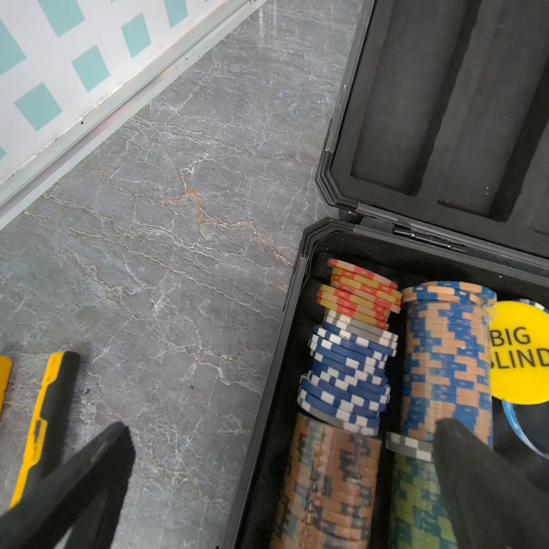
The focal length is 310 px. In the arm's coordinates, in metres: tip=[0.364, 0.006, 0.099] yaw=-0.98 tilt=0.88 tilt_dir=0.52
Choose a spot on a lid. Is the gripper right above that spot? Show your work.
Lid: pixel (522, 128)
Where the gripper would land: (270, 426)
Offset right in the picture ≈ 0.140 m
Offset up in the picture ≈ 0.144 m
Picture right, in the arm's axes = (cos(yaw), sin(yaw)) = (cos(-0.98), sin(-0.98)) = (0.557, -0.830)
Picture up, in the arm's axes = (-sin(yaw), cos(yaw)) = (0.830, 0.557)
Move = offset right × picture right + offset up × picture up = 0.140 × (0.557, -0.830) + 0.144 × (0.830, 0.557) = (0.198, -0.036) m
Goal = tip + move = (0.364, 0.006) + (0.198, -0.036) = (0.562, -0.030) m
Distance to move = √(0.198² + (-0.036)²) = 0.201 m
Lined up (within 0.02 m)? 0.201 ≥ 0.02, so no
